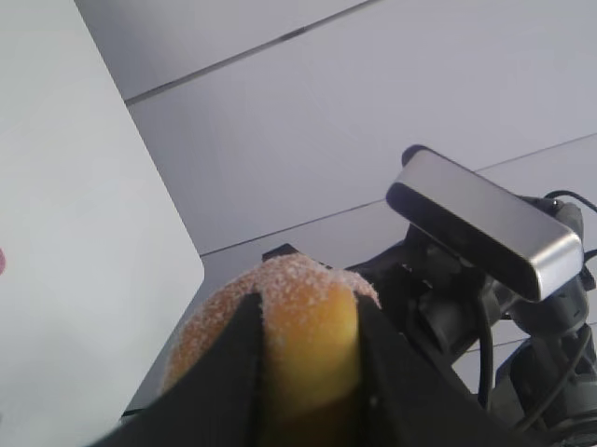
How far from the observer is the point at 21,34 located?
0.530 m

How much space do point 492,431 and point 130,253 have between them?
23.03 inches

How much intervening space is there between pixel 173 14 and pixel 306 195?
1.317 feet

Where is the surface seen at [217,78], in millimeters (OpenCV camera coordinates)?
(-143, -226, 805)

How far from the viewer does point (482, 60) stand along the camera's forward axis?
774mm

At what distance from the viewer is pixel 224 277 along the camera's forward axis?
1.033 meters

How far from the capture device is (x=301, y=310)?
0.334 feet

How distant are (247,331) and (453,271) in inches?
7.73

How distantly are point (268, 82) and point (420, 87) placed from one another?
26.5cm

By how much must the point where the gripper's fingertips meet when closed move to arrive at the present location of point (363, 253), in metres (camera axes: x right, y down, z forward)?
(0.136, 0.068, 0.872)

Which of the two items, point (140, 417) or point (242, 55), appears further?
point (242, 55)

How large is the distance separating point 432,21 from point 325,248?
48.4cm

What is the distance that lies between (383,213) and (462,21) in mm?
378

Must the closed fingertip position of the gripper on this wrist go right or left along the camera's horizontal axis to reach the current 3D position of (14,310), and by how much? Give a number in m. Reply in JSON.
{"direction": "left", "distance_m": 0.254}

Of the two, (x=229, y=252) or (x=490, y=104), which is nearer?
(x=490, y=104)

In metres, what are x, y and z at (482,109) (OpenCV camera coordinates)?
(0.323, -0.174, 0.815)

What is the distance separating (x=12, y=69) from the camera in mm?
500

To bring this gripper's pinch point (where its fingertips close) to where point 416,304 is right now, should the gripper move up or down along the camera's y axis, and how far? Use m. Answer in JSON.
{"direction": "down", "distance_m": 0.024}

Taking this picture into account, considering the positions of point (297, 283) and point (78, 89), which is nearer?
point (297, 283)

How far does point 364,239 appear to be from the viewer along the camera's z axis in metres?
0.974

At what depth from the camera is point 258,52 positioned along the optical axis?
780 millimetres

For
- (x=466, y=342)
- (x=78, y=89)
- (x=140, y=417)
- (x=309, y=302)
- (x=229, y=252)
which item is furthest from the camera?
(x=229, y=252)

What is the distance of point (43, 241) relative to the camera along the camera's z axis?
46.5 cm

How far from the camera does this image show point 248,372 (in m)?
0.084

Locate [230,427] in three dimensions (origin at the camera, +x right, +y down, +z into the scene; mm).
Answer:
(-10, 32, 68)

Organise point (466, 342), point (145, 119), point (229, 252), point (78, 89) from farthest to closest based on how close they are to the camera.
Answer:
point (229, 252)
point (145, 119)
point (78, 89)
point (466, 342)

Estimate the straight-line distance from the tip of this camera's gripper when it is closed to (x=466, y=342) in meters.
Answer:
0.177
